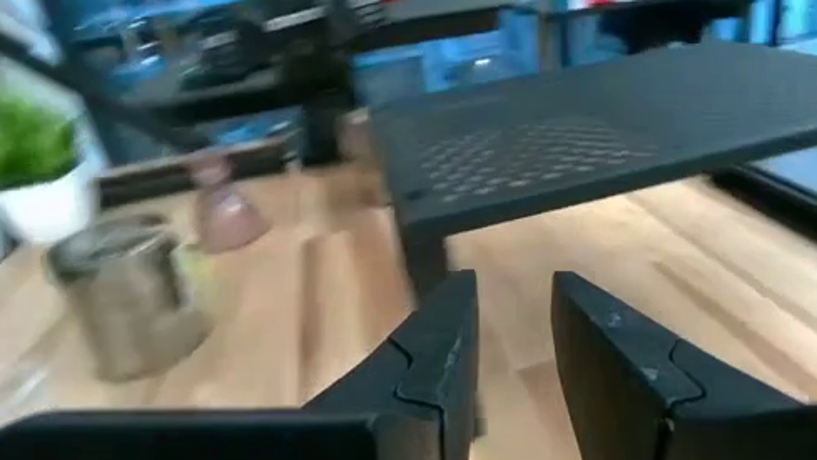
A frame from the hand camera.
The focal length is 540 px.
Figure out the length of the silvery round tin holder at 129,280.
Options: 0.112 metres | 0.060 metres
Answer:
0.112 metres
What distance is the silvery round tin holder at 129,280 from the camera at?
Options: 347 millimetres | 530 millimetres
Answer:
347 millimetres
